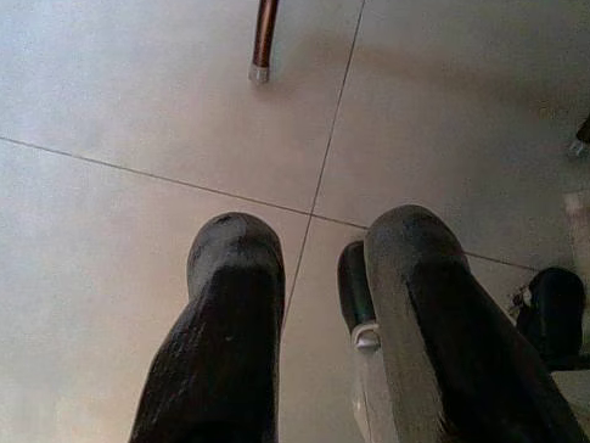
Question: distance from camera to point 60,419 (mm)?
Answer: 695 mm

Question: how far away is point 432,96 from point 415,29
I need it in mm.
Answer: 87 mm

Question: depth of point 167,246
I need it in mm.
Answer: 660 mm

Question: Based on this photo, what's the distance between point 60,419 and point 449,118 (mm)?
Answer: 672 mm

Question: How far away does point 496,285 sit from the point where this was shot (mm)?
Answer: 642 mm

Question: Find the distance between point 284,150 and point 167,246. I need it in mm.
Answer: 201 mm

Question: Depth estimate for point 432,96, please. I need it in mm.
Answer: 625 mm

